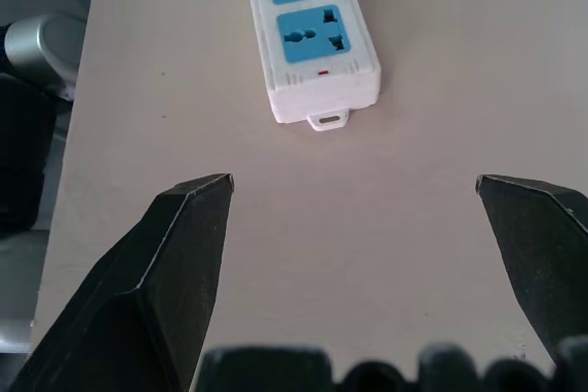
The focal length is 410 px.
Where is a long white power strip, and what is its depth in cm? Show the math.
Position in the image: (318, 53)
Edge pixels: (254, 19), (356, 0)
Size in pixels = √((356 − 254)² + (19 − 0)²) = 104 px
Physical size ≈ 5.6 cm
Distance = focal length × physical size ÷ size in pixels = 410 × 5.6 ÷ 104 = 22.1 cm
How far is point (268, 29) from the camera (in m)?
0.212
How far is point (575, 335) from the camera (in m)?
0.069
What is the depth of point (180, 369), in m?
0.067
